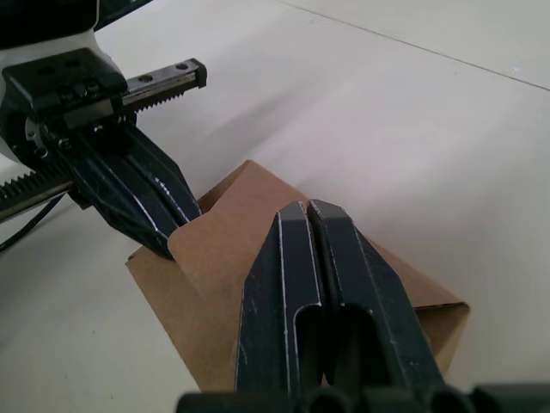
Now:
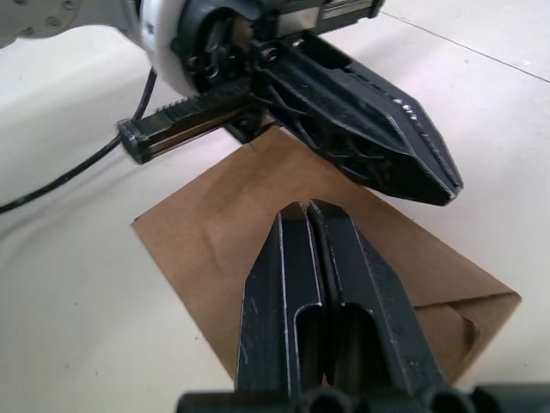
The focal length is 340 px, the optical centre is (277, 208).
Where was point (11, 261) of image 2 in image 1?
[26, 307]
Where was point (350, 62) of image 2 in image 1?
moved
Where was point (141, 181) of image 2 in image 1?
hidden
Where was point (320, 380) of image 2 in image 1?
on the gripper
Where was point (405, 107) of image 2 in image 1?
moved
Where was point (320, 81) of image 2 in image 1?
moved
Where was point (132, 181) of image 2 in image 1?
hidden
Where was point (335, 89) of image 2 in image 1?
moved
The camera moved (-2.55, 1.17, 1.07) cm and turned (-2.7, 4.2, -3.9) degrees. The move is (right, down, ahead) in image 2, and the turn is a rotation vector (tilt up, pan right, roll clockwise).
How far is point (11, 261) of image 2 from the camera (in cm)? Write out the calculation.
Match in image 1: (26, 307)
Lens distortion: small
With the camera's turn undone = (26, 307) rotated by (2.7, -4.2, 3.9) degrees = (-18, 276)
Disparity in x = -18 - 11 = -29 px
Pixels from centre = -18 - 277 = -295 px
Depth = (focal length * move right - pixels from centre * move ahead) / disparity = (340 * (-2.55) - (-295) * 1.07) / (-29) = (-867 - (-315.65)) / (-29) = -551.35 / (-29) = 19.0 cm
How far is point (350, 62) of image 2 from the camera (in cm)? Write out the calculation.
Match in image 1: it moved, so can't triangulate
Depth ~ 11.2 cm
